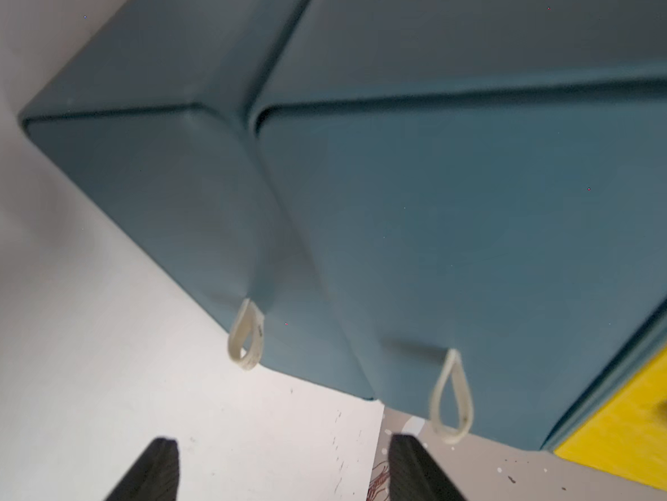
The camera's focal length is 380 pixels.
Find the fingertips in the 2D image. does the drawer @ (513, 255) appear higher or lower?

higher

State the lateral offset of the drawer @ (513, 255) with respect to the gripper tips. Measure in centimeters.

4.4 right

